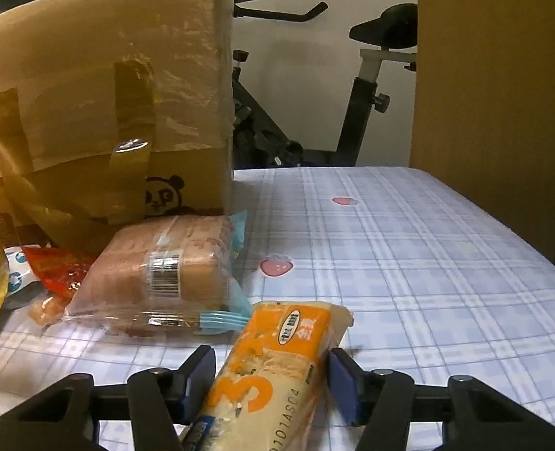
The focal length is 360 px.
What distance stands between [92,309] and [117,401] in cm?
12.2

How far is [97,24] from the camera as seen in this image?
0.21 meters

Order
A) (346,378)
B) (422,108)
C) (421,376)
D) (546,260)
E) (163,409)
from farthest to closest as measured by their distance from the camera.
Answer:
(422,108)
(546,260)
(421,376)
(346,378)
(163,409)

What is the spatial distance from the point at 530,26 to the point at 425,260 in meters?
0.46

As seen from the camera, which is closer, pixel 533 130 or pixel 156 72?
pixel 156 72

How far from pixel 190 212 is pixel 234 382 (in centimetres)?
18.9

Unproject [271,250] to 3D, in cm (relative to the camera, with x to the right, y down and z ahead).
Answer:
(-0.5, 2.0, 30.2)

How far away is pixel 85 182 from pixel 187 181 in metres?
0.08

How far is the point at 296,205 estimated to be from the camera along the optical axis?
15.72 inches

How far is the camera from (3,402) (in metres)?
0.14

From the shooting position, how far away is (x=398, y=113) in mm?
1130

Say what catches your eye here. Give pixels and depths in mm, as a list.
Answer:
- orange snack bar (277,378): 112 mm

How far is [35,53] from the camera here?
8.23 inches

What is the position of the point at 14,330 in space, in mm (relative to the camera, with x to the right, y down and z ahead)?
(-183, 67, 196)

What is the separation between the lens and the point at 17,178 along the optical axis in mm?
244

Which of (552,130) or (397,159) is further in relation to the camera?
(397,159)

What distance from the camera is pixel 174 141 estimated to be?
0.26 meters

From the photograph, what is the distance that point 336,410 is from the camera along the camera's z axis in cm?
13.7
